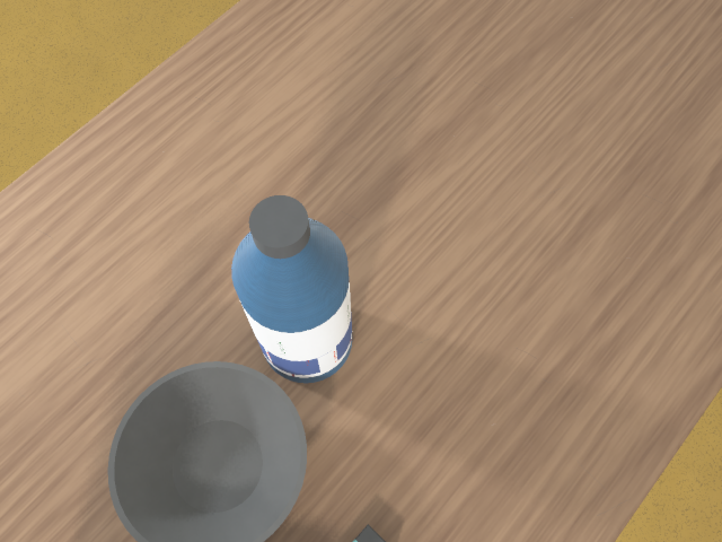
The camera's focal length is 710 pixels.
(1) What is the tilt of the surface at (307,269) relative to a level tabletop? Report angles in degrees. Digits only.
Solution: 61
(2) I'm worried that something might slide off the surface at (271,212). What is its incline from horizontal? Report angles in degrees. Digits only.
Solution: 0
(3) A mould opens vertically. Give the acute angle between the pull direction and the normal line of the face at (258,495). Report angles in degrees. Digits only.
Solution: 44
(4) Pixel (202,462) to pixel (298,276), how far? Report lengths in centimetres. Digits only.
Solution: 18
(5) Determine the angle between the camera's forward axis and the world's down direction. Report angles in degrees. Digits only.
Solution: 24
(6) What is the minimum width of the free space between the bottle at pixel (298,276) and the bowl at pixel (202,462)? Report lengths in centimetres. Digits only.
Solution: 1
